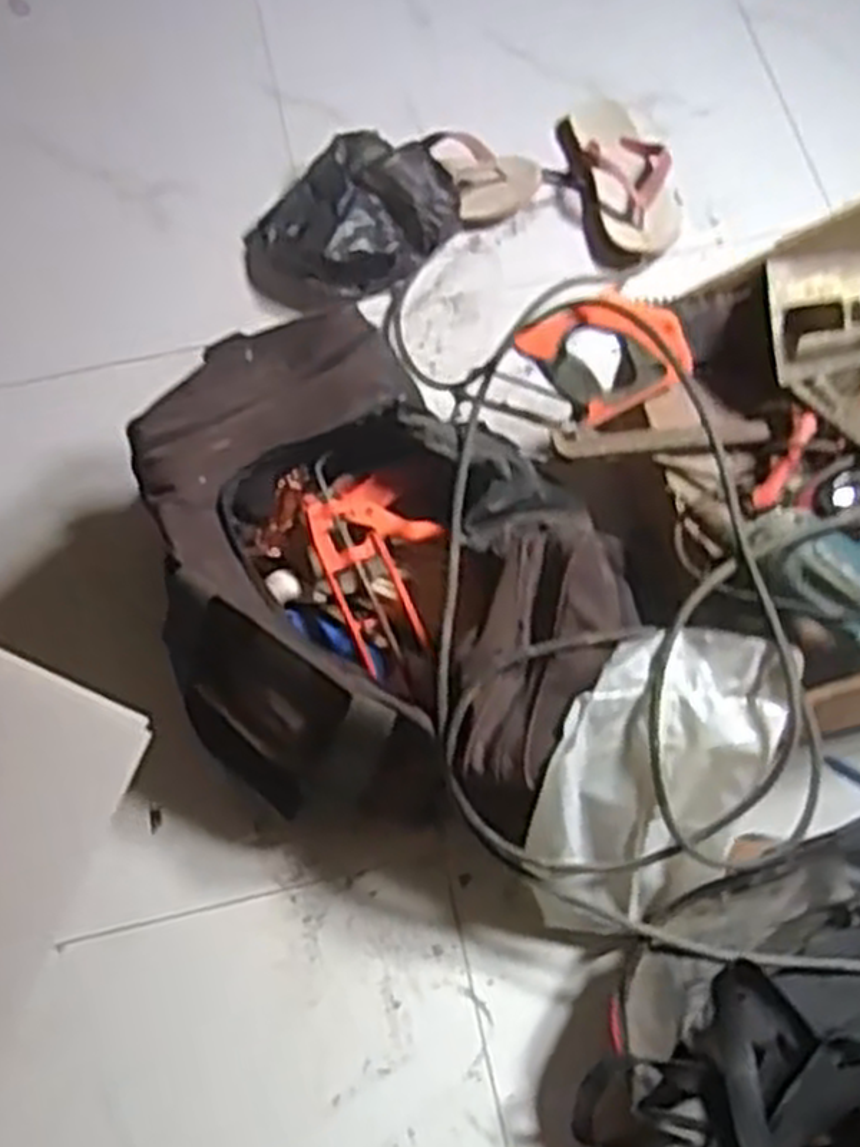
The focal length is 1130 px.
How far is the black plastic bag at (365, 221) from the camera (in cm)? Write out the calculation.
Edges: (249, 229), (460, 229)
True size ≈ 23.5 cm
Size in the image = 460 − 249 = 211 px
Depth = focal length × true size / size in the image = 1130 × 23.5 / 211 = 125.9 cm
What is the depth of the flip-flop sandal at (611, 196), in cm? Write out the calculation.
Edges: (600, 99), (647, 266)
True size ≈ 20.1 cm
Size in the image = √((647 − 600)² + (266 − 99)²) = 173 px
Depth = focal length × true size / size in the image = 1130 × 20.1 / 173 = 131.3 cm
